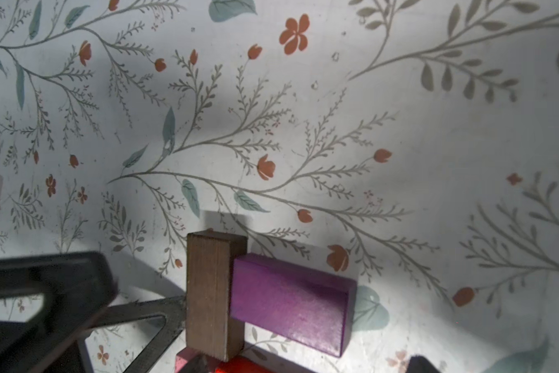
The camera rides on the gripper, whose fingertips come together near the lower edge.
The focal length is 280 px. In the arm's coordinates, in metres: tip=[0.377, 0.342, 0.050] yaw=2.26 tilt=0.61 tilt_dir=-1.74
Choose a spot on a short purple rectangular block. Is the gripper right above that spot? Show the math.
Short purple rectangular block: at (291, 304)
Where the gripper would land: (336, 340)
Error right in the image: about -0.022 m
Error up in the image: about 0.011 m
Image right, in the arm's axes = (cos(yaw), sin(yaw)) = (cos(2.26), sin(2.26)) = (-0.636, 0.772)
Image up, in the arm's axes = (-sin(yaw), cos(yaw)) = (-0.772, -0.636)
Move = error right * image right + error up * image up = -0.022 * (-0.636, 0.772) + 0.011 * (-0.772, -0.636) = (0.005, -0.024) m
New position = tip + move = (0.377, 0.342) + (0.005, -0.024) = (0.382, 0.318) m
Length of the move = sqrt(0.005^2 + (-0.024)^2) = 0.025 m
Lined up (within 0.02 m)? 0.025 >= 0.02, so no
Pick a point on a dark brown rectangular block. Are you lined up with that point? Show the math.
Dark brown rectangular block: at (211, 296)
Where the gripper would land: (336, 340)
Error right in the image: about -0.068 m
Error up in the image: about 0.008 m
Image right, in the arm's axes = (cos(yaw), sin(yaw)) = (cos(2.26), sin(2.26)) = (-0.636, 0.772)
Image up, in the arm's axes = (-sin(yaw), cos(yaw)) = (-0.772, -0.636)
Move = error right * image right + error up * image up = -0.068 * (-0.636, 0.772) + 0.008 * (-0.772, -0.636) = (0.037, -0.058) m
New position = tip + move = (0.377, 0.342) + (0.037, -0.058) = (0.414, 0.284) m
Length of the move = sqrt(0.037^2 + (-0.058)^2) = 0.069 m
Lined up (within 0.02 m)? 0.069 >= 0.02, so no
